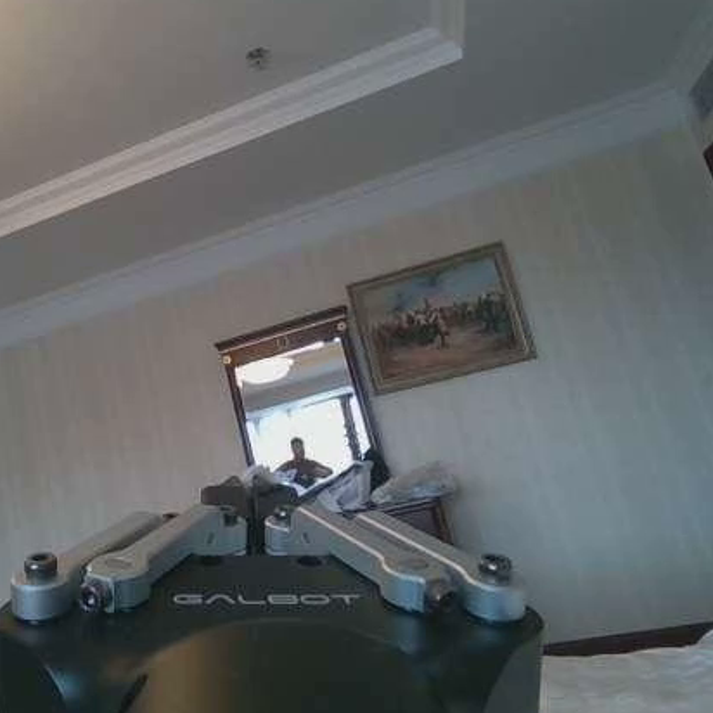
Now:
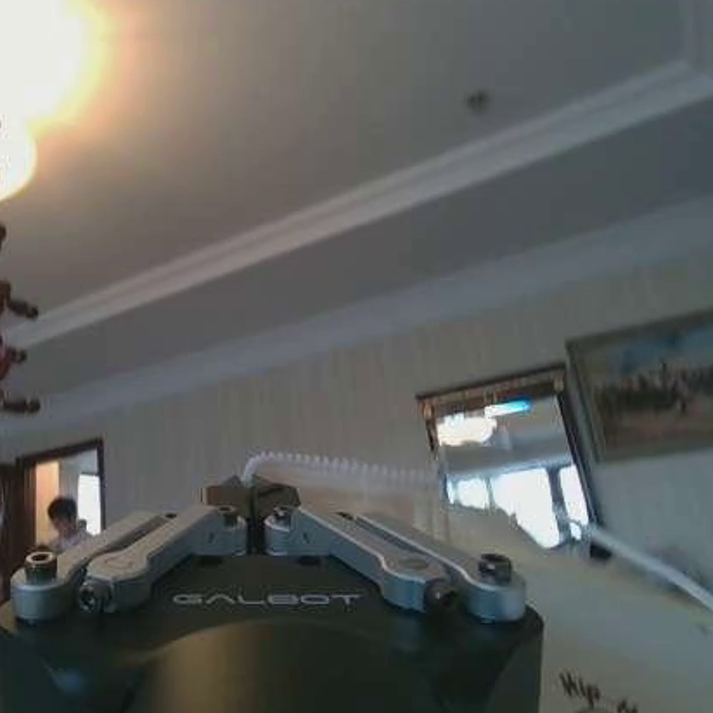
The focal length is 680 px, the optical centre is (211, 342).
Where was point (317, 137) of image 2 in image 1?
[101, 88]
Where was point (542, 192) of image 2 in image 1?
[320, 147]
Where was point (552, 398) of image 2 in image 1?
[337, 338]
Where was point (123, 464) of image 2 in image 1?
out of view
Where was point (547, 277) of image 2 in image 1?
[329, 226]
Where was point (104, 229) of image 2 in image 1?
out of view
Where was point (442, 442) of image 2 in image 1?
[241, 383]
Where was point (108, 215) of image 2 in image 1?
out of view
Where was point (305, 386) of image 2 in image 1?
[108, 342]
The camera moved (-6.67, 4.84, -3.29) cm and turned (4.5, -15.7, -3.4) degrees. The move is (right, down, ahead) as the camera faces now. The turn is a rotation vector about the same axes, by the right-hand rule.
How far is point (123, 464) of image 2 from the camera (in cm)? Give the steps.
In image 1: out of view, so can't triangulate
Depth by eye: about 485.9 cm
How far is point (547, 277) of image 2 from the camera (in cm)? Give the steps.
In image 1: (329, 226)
Lens distortion: small
Corrected for the turn = (329, 226) rotated by (-4.5, 15.7, 3.4) degrees = (539, 286)
Shift in y = 286 - 277 = 9 px, too small to triangulate
Depth by eye: about 348.9 cm
